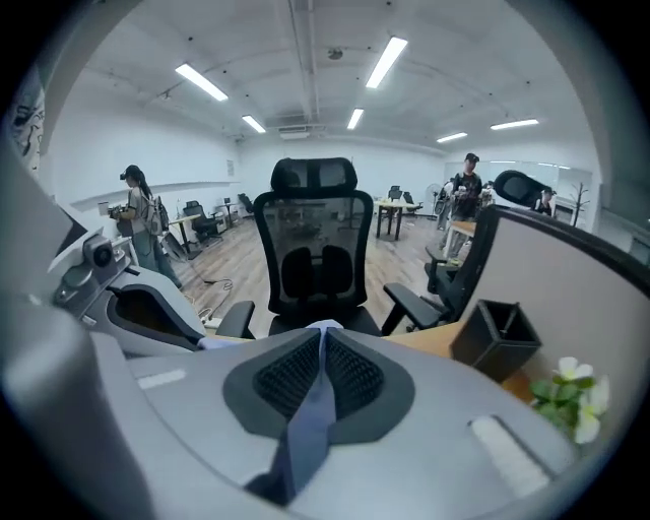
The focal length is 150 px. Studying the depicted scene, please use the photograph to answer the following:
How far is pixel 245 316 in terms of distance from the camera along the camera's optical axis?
0.431m

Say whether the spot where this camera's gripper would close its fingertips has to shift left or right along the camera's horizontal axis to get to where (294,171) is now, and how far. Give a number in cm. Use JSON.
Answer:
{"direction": "left", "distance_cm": 12.3}

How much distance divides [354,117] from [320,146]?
6.333ft

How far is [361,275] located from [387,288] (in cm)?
17.5

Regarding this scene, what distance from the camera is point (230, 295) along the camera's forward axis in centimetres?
162.4

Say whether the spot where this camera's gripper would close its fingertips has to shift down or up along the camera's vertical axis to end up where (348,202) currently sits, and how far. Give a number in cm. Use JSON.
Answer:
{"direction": "up", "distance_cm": 28.0}

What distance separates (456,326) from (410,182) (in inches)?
238.33

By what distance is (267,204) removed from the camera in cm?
61.1

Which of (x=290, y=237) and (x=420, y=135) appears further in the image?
(x=420, y=135)

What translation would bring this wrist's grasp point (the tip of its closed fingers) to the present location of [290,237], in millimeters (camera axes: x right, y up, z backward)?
(-135, 125, -537)

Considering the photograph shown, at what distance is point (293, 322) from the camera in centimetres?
67.7

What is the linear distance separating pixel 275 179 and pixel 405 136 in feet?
19.950

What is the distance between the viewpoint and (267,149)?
4763mm

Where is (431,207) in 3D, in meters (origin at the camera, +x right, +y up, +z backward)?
(4.110, 1.787, -5.077)

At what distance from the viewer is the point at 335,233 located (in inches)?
26.20

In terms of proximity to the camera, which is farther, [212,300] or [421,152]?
[421,152]

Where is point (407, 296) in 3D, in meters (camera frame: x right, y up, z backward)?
(0.290, -0.146, -0.485)

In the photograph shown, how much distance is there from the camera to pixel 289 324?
66.4cm

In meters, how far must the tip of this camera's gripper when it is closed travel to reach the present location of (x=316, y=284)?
0.605

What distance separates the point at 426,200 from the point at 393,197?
190.1 centimetres

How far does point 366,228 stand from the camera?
67.1 cm

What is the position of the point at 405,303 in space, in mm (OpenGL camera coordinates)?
(264, -159, -450)

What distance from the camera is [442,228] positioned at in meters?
3.750

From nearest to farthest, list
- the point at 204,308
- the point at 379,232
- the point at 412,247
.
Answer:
1. the point at 204,308
2. the point at 412,247
3. the point at 379,232

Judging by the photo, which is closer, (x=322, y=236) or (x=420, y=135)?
(x=322, y=236)

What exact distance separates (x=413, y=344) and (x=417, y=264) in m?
2.313

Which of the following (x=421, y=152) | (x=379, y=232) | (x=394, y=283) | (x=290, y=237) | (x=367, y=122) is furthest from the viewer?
(x=421, y=152)
